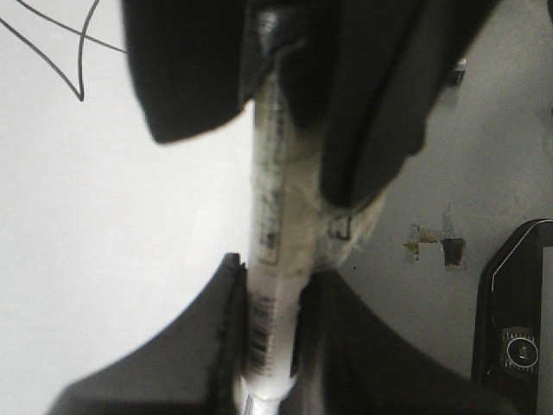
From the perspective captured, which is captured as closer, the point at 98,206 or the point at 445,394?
the point at 445,394

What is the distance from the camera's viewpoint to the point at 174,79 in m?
0.074

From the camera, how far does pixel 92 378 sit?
56mm

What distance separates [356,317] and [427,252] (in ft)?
3.368

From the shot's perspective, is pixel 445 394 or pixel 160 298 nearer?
pixel 445 394

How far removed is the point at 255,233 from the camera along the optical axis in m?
0.085

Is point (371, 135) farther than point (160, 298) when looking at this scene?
No

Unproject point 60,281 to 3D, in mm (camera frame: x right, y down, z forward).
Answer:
(-155, 67, 306)

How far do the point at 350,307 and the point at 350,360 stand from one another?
0.019 metres

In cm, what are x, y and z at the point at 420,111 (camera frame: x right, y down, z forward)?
(2.5, -1.3, 7.3)

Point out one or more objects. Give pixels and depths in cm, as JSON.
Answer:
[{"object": "white marker", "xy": [274, 208], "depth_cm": 7.9}]

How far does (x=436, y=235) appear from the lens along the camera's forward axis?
104.2 centimetres

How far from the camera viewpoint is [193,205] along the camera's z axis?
14.70 inches

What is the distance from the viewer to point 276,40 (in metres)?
0.064

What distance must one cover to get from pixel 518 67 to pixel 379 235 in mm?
572

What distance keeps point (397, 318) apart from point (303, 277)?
1.002 metres

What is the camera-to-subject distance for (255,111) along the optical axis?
73mm

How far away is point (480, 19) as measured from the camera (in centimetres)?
6.4
